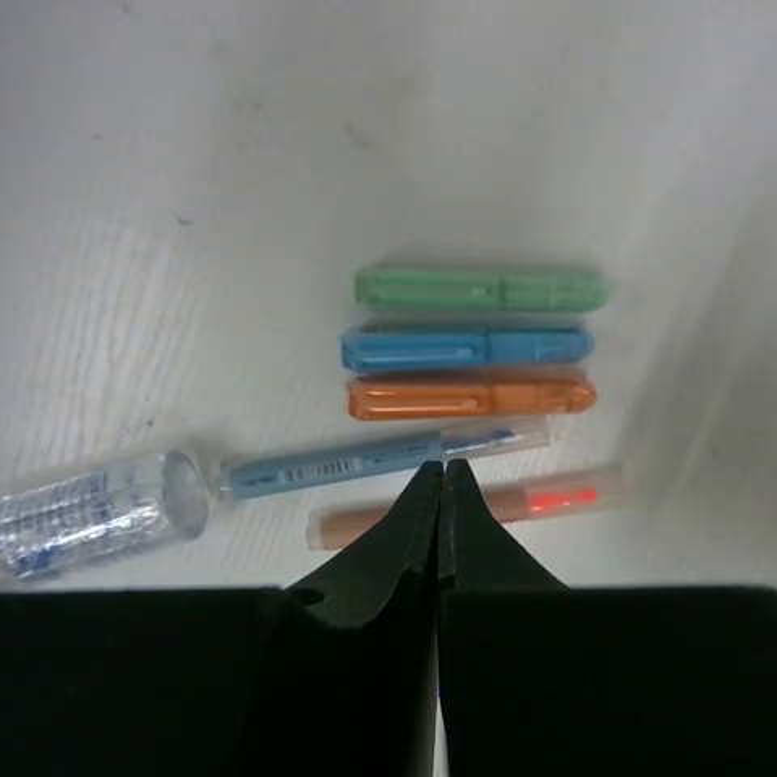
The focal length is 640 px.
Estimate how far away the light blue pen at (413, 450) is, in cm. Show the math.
Physical size ≈ 12.2 cm
Opposite edges: (218, 485), (547, 427)
Size in the image = √((547 - 218)² + (485 - 427)²) = 334 px
Distance from the camera = focal length × physical size / size in the image = 640 × 12.2 / 334 = 23.4 cm
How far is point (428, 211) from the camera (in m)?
0.22
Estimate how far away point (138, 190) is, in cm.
21.0
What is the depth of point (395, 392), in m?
0.21
